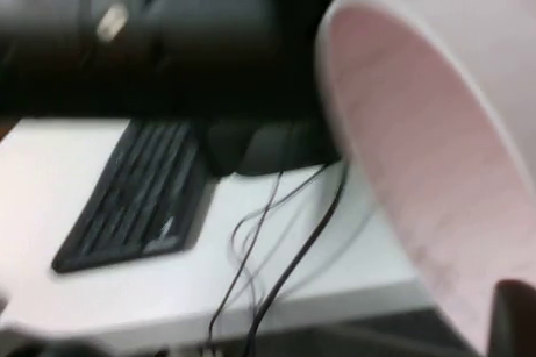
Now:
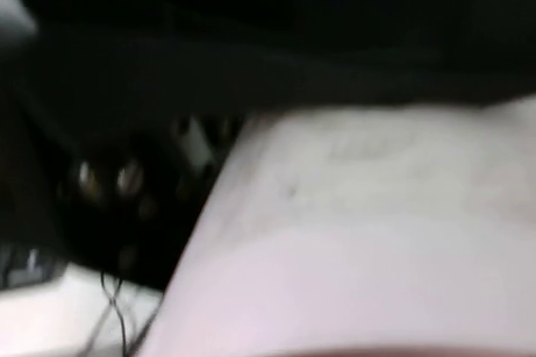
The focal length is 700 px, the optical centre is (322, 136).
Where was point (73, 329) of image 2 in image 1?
[205, 293]
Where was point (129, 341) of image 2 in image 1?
[257, 304]
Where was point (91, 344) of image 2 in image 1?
[221, 307]
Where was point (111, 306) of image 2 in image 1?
[239, 269]
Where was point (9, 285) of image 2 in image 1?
[145, 252]
